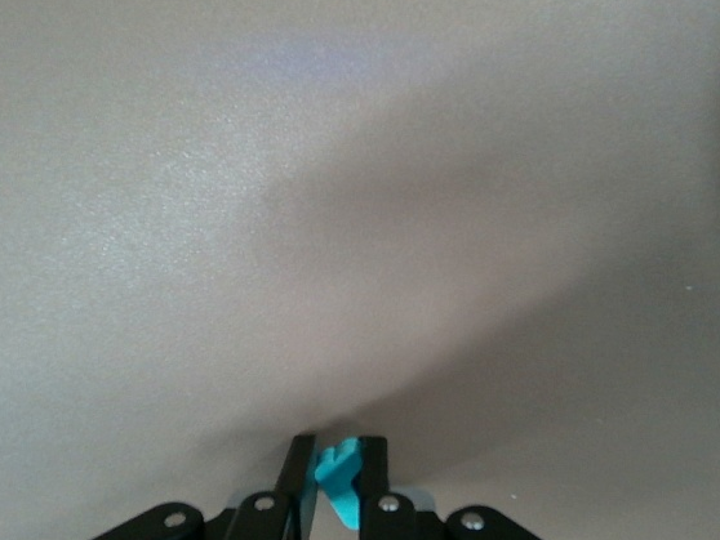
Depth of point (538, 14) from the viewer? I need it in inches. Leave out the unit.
5.3

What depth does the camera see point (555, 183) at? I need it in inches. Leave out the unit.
5.5

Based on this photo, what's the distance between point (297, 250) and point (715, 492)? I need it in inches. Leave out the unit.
6.0

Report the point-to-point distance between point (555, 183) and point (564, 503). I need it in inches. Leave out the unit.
4.0

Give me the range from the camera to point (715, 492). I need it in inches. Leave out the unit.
6.0

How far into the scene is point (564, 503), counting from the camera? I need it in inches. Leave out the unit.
6.1

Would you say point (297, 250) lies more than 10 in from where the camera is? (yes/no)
no

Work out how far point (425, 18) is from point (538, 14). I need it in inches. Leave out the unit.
1.2

